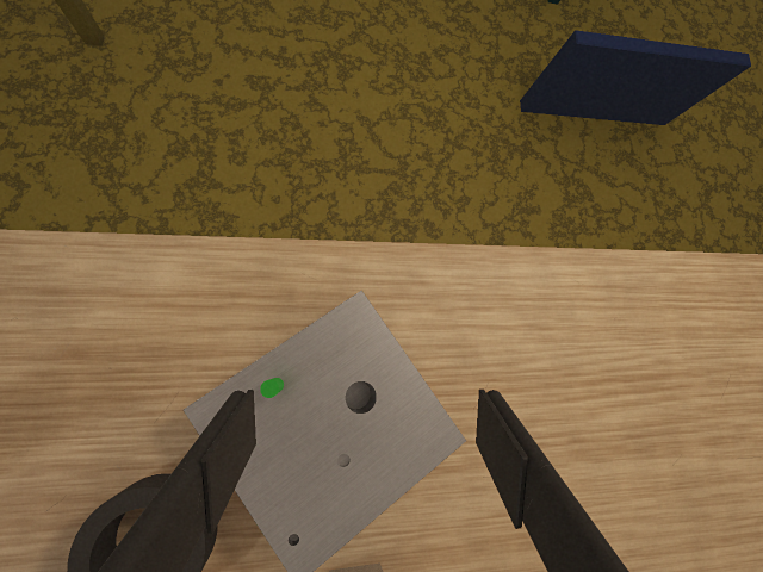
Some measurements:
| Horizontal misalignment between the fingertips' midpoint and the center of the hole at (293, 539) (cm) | 14.2 cm |
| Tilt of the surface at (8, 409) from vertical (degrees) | 90 deg |
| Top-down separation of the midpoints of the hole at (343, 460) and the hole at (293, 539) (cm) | 8.0 cm |
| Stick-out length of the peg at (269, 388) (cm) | 6.2 cm |
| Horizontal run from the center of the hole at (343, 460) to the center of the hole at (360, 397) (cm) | 6.1 cm |
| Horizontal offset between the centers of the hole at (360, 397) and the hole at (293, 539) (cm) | 13.8 cm |
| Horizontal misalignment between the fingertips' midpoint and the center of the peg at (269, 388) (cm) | 5.2 cm |
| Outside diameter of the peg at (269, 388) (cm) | 1.5 cm |
